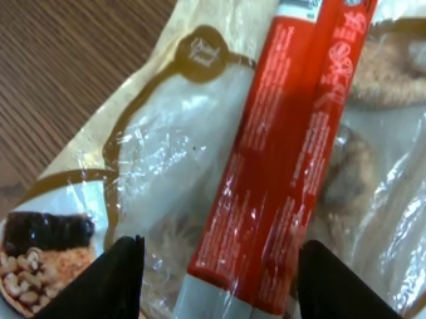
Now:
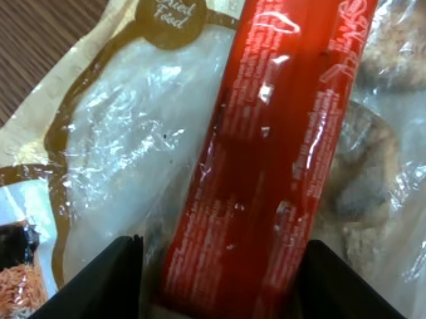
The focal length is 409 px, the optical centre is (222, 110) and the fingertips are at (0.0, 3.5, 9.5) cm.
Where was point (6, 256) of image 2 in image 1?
[69, 240]
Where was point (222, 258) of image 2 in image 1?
[240, 238]
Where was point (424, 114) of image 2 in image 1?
[394, 127]
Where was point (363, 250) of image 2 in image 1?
[345, 232]
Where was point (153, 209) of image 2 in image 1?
[182, 204]
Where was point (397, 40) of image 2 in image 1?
[374, 70]
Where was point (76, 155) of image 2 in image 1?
[126, 162]
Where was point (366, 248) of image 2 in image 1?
[347, 230]
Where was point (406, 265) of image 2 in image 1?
[382, 249]
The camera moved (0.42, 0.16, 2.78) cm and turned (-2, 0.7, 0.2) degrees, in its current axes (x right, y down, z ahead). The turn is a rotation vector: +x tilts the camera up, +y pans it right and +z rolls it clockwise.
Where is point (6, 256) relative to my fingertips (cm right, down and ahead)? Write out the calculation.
In image 1: (69, 240)
Lens distortion: small
Without the rotation = (69, 240) rotated by (2, -0.7, -0.2) degrees = (65, 226)
Shift in x = 65 - 6 = 59 px
Pixels from centre = 65 - 222 = -157 px
Depth = (focal length × move right - pixels from centre × move ahead) / shift = (409 × 0.42 - (-157) × 2.78) / 59 = (171.78 - (-436.46)) / 59 = 608.24 / 59 = 10.3 cm
Right of the camera = (x - centre x) × depth / focal length = (6 - 222) × 10.3 / 409 = -5.4 cm
Down from the camera = (y - centre y) × depth / focal length = (256 - 110) × 10.3 / 409 = 3.7 cm
Offset = (right, down, depth) - fingertips = (-5.4, 3.7, 10.3) - (0.0, 3.5, 9.5) = (-5.4, 0.2, 0.8) cm
Between the fingers? no
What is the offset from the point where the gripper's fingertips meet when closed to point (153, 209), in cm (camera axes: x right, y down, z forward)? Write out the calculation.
In image 1: (182, 204)
Lens distortion: small
Without the rotation = (182, 204) rotated by (2, -0.7, -0.2) degrees = (178, 189)
Shift in x = 178 - 153 = 25 px
Pixels from centre = 178 - 222 = -44 px
Depth = (focal length × move right - pixels from centre × move ahead) / shift = (409 × 0.42 - (-44) × 2.78) / 25 = (171.78 - (-122.32)) / 25 = 294.1 / 25 = 11.8 cm
Right of the camera = (x - centre x) × depth / focal length = (153 - 222) × 11.8 / 409 = -2.0 cm
Down from the camera = (y - centre y) × depth / focal length = (209 - 110) × 11.8 / 409 = 2.9 cm
Offset = (right, down, depth) - fingertips = (-2.0, 2.9, 11.8) - (0.0, 3.5, 9.5) = (-2.0, -0.6, 2.3) cm
Between the fingers? no
